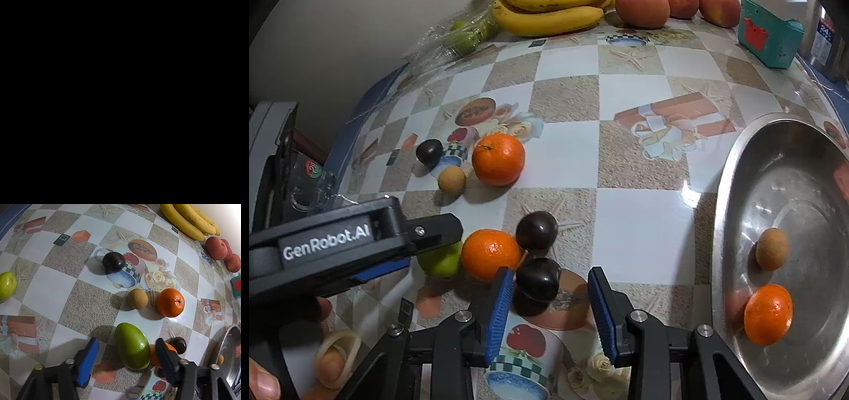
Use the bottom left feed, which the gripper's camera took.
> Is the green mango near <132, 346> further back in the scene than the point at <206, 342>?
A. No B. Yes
A.
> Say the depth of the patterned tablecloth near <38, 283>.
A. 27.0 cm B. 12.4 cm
B.
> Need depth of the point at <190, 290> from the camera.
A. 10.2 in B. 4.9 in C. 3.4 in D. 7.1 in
D.
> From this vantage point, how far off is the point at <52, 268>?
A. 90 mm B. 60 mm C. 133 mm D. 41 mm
C.
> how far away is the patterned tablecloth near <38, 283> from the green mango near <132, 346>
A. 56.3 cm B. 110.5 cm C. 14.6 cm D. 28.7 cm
C.
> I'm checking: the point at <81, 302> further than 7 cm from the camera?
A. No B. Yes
B.
